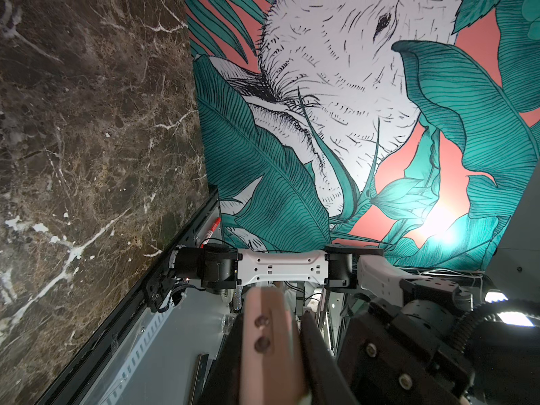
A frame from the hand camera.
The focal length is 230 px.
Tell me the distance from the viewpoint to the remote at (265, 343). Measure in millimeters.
70
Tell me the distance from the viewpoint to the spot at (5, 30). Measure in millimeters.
208
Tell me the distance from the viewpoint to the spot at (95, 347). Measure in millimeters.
323
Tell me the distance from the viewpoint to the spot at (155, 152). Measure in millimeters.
434
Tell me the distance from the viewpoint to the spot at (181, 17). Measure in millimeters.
502
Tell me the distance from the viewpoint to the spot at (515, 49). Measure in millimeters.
523
